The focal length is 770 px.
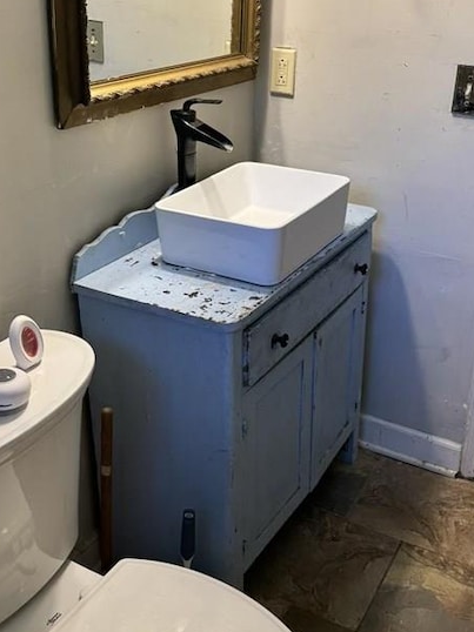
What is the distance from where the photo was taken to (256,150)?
6.98ft

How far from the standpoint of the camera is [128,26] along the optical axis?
158cm

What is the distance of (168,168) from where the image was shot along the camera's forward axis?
70.1 inches

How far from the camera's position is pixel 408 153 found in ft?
6.30

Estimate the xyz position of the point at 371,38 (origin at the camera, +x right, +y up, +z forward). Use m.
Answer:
(0.33, 0.69, 1.86)

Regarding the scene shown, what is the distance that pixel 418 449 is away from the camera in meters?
2.23

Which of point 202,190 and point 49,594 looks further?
point 202,190

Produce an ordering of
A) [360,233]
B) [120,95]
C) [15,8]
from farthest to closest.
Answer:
1. [360,233]
2. [120,95]
3. [15,8]

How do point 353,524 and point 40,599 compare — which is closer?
point 40,599

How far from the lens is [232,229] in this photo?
4.90 feet

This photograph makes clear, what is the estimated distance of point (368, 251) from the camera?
1.96 meters

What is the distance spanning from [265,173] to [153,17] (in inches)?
18.1

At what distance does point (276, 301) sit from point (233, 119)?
0.70m

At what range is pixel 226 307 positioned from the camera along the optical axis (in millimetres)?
1439

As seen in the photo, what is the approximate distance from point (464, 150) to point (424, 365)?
613 mm

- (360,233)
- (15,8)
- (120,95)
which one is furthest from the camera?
(360,233)

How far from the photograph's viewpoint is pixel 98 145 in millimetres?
1550

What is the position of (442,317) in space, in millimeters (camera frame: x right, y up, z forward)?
(554, -4, 2049)

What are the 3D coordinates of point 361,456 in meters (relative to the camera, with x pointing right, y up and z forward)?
(0.37, -0.42, 2.29)

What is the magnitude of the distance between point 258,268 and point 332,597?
822mm

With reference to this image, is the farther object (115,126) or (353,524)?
(353,524)

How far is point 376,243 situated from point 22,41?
43.1 inches

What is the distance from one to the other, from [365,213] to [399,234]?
0.15 m
